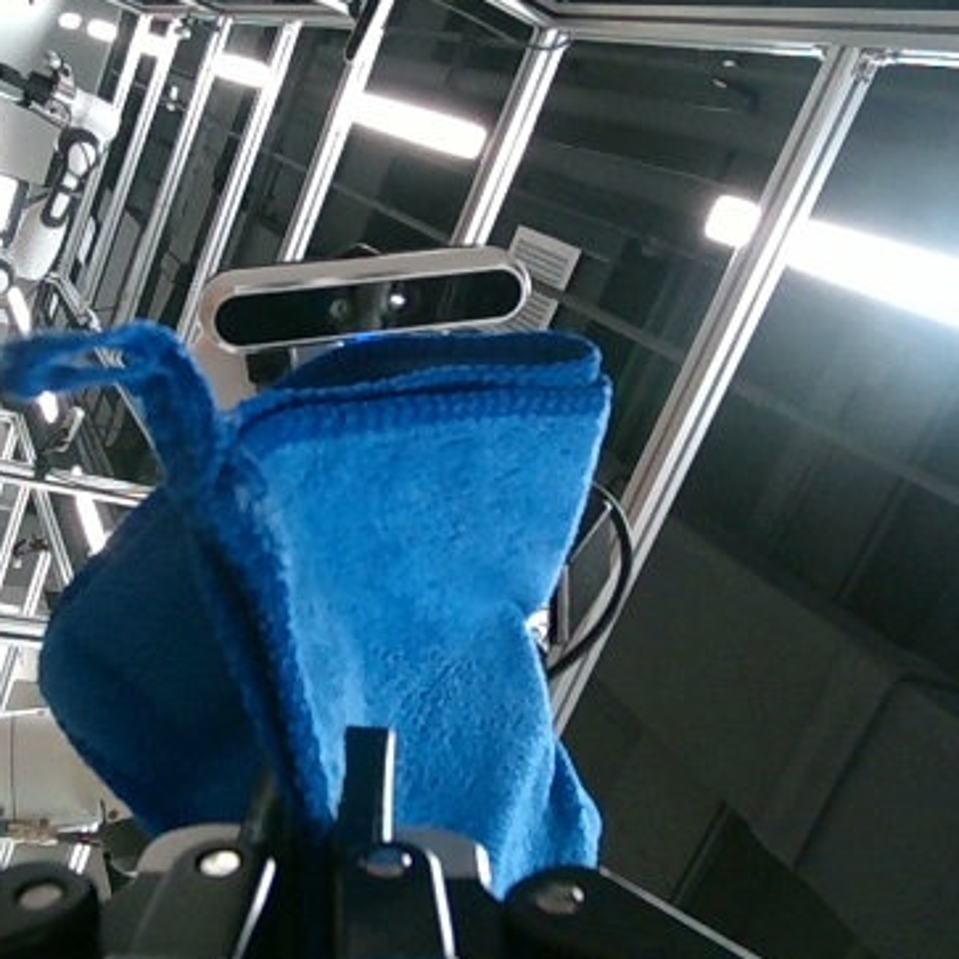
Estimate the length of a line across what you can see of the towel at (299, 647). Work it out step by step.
Real size ≈ 6.4 cm
Edge pixels: (296, 816), (305, 364)
Size in the image = √((305 − 296)² + (816 − 364)²) = 452 px
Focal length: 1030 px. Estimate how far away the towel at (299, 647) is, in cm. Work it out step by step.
Distance from the camera = focal length × real size / size in the image = 1030 × 6.4 / 452 = 14.6 cm
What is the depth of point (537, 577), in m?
0.17
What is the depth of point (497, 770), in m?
0.17
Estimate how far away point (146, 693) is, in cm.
15.4
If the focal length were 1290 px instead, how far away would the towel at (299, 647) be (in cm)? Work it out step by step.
Distance from the camera = focal length × real size / size in the image = 1290 × 6.4 / 452 = 18.3 cm
